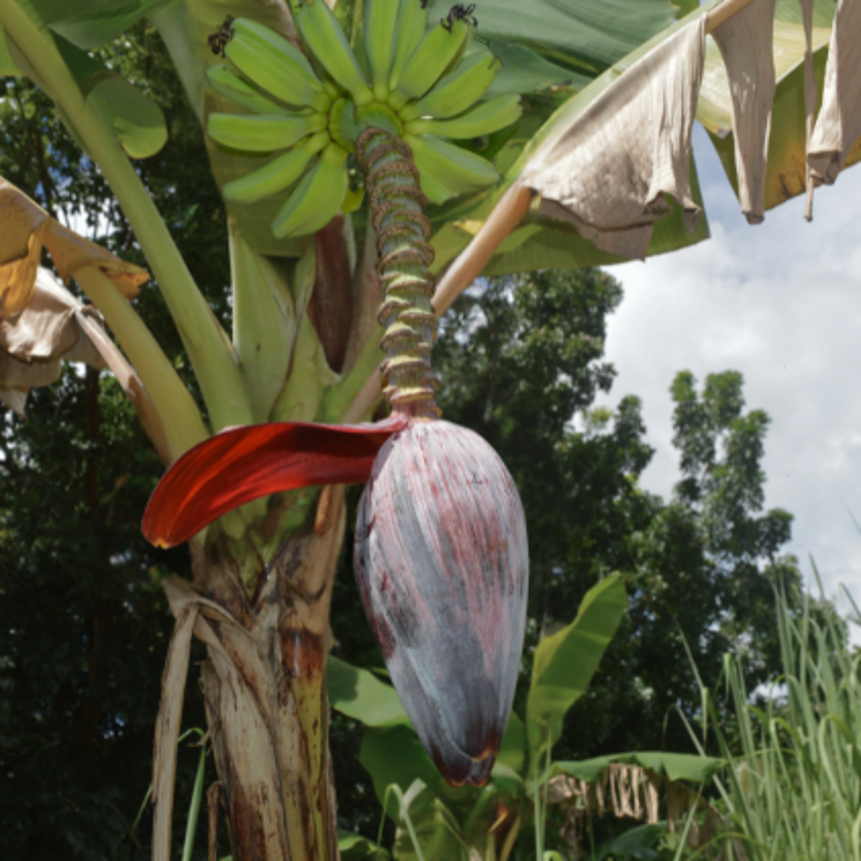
From one end to the other, the banana stem seen at 400,272 is roughly 19.3 centimetres.
Between the banana stem seen at 400,272 and the green banana seen at 474,119, the one that comes first in depth is the banana stem.
The camera depth at the dried banana leaf seen at 627,152 is 103.1 centimetres.
